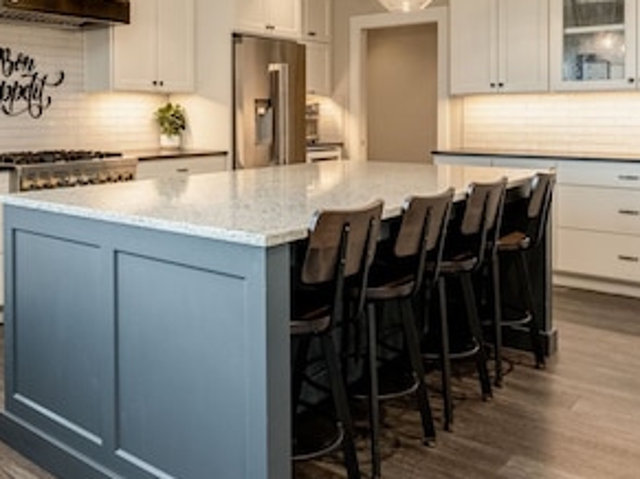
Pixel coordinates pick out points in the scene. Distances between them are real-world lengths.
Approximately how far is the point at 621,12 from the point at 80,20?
147 inches

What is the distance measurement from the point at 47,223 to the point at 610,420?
2346 millimetres

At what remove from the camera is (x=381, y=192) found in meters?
2.81

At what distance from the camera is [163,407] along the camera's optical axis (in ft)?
6.91

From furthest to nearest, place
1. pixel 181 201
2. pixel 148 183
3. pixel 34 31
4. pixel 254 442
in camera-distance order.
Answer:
pixel 34 31 → pixel 148 183 → pixel 181 201 → pixel 254 442

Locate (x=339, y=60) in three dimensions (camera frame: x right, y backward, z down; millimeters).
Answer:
(180, -6790, -1744)

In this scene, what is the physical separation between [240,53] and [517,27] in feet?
6.92

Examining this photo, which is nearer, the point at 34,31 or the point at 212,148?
the point at 34,31

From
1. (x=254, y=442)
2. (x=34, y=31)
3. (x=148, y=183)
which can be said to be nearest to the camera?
(x=254, y=442)

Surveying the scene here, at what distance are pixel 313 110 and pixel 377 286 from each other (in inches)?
168

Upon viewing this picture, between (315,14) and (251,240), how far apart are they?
5.05m

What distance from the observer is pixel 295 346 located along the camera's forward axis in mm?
2340

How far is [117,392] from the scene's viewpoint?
222cm

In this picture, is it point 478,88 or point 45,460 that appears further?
point 478,88

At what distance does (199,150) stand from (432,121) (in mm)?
2683

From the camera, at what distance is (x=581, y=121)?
18.9ft

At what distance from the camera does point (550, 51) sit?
5.46m

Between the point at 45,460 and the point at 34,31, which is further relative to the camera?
the point at 34,31

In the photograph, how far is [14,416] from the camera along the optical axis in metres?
2.54

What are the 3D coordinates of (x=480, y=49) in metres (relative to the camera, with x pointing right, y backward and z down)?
(1.24, -5.75, -1.53)

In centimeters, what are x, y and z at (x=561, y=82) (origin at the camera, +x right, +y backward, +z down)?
(171, -544, -117)

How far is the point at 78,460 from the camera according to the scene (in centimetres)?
233

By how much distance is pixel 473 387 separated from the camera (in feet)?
11.4
